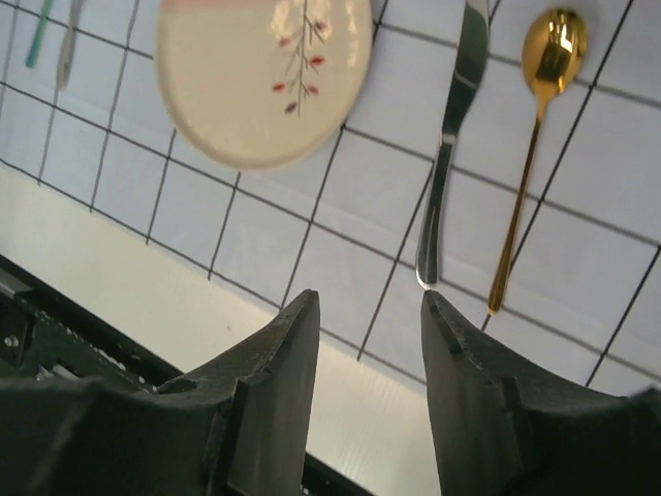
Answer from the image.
- How far apart, point to point, are the spot at [45, 26] and the spot at [12, 33], in mm?
- Close to 52 millimeters.
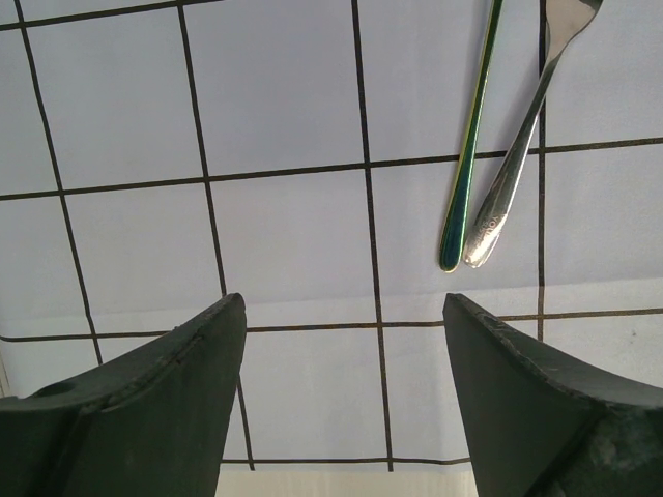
- How far apart, point to point, are the spot at [199, 120] and the spot at [23, 309], in mm?
- Close to 156 millimeters.
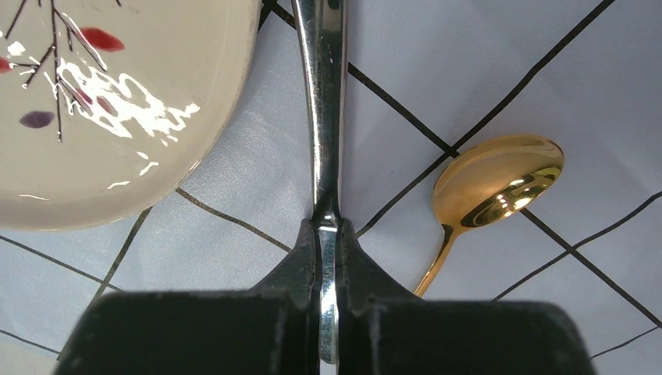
- How far apart, point to point, are the spot at [115, 279] and the spot at [121, 138], in mm?
- Close to 91 millimeters.
